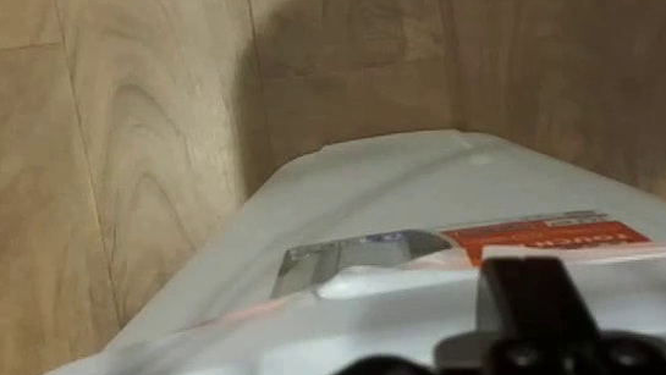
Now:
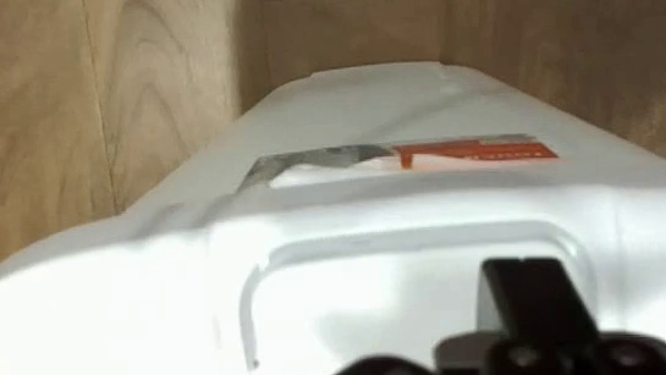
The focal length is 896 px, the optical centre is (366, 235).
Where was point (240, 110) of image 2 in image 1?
[245, 193]
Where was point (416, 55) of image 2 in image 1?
[426, 126]
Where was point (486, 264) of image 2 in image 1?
moved
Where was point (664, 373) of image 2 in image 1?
on the gripper
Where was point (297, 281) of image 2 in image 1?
out of view
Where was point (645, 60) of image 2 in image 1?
out of view
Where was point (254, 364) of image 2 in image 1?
out of view
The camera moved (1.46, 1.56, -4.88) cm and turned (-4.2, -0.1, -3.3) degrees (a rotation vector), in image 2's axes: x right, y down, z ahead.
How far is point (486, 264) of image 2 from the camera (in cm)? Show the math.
In image 1: it moved, so can't triangulate
Estimated depth ≈ 16.5 cm
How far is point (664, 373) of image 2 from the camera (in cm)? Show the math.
In image 1: it moves with the camera, so can't triangulate
Estimated depth ≈ 12.4 cm
